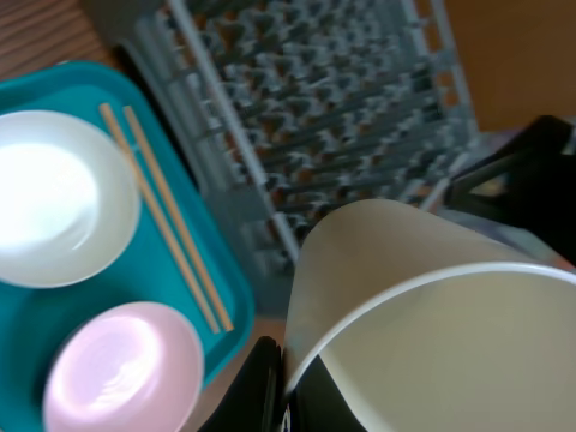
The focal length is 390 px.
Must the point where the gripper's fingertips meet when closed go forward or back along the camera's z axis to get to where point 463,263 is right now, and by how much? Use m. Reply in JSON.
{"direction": "back", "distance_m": 0.028}

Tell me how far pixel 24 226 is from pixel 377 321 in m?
0.268

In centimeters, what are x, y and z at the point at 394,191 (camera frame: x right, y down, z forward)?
(16.2, -3.7, 59.6)

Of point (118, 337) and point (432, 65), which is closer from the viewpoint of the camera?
point (118, 337)

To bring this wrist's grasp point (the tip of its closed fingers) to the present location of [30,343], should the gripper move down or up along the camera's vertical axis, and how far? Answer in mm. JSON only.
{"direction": "down", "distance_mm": 61}

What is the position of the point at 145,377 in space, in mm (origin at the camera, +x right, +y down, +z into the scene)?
(-126, 143, 341)

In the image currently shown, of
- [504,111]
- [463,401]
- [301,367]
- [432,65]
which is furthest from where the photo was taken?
[504,111]

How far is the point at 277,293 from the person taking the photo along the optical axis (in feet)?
1.286

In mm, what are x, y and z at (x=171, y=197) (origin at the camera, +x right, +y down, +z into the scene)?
(-112, -18, 371)

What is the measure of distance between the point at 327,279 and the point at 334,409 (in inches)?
1.35

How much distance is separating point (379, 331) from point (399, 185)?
0.499 m

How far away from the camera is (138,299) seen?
34.4 cm

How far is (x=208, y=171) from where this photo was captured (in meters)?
0.358

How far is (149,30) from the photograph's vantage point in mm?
307

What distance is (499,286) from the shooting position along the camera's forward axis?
0.116 meters

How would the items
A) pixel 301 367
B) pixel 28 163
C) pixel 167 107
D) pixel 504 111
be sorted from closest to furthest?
pixel 301 367 → pixel 28 163 → pixel 167 107 → pixel 504 111

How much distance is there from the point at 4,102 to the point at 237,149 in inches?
6.86

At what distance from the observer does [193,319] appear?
0.382 metres

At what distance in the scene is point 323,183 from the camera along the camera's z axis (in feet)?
1.714

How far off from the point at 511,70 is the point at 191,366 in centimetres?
78.6

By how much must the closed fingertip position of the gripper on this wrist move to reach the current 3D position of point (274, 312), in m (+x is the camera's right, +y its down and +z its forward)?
(-0.013, 0.069, 0.320)

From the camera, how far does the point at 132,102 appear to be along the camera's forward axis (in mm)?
346

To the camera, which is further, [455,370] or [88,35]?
[88,35]

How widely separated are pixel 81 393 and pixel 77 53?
0.917 ft

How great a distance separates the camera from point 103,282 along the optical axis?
1.065ft

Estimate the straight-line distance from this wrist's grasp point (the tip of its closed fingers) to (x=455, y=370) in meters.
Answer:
0.062

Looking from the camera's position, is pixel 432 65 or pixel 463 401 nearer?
pixel 463 401
